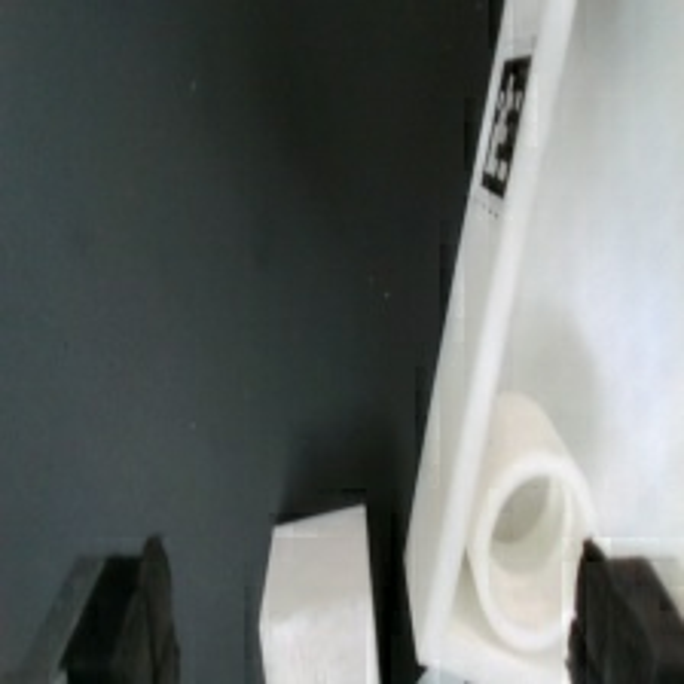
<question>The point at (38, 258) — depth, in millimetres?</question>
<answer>144 millimetres</answer>
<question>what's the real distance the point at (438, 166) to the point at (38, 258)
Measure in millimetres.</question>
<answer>120 millimetres</answer>
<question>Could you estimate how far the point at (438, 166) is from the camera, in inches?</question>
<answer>6 inches</answer>
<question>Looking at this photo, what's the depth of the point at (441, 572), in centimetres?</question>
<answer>13 centimetres</answer>
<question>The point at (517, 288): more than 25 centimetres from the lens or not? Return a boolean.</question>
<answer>false</answer>
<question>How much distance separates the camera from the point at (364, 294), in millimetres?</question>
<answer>147 millimetres</answer>
